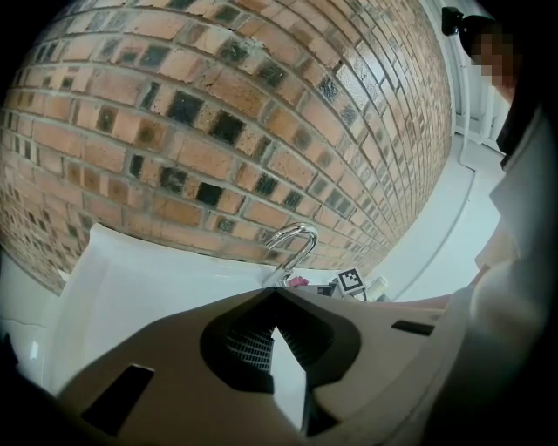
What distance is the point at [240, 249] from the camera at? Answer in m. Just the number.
0.350
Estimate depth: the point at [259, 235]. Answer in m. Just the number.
0.344
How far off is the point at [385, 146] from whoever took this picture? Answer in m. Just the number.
0.320
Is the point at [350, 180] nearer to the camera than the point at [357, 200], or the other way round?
point at [350, 180]
